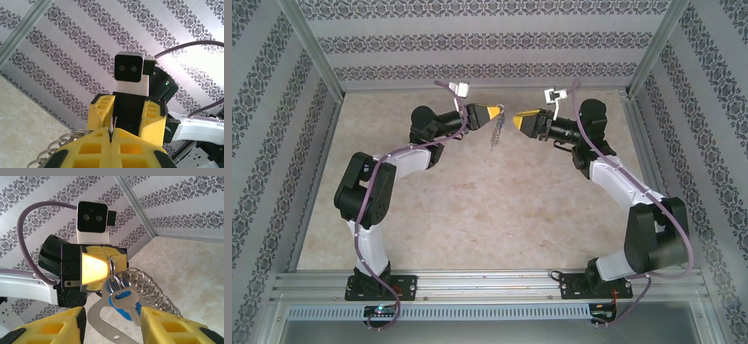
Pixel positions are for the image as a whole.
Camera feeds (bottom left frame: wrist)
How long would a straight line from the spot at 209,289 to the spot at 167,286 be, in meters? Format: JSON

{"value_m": 0.130}

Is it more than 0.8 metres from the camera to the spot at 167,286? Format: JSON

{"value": false}

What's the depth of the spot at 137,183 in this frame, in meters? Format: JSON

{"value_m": 0.680}

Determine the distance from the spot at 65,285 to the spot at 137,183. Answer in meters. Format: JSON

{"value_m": 0.672}

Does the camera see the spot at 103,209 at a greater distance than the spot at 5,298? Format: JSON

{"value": false}

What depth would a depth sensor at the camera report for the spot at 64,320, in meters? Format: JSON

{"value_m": 0.073}

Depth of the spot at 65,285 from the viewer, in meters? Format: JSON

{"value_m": 0.196}

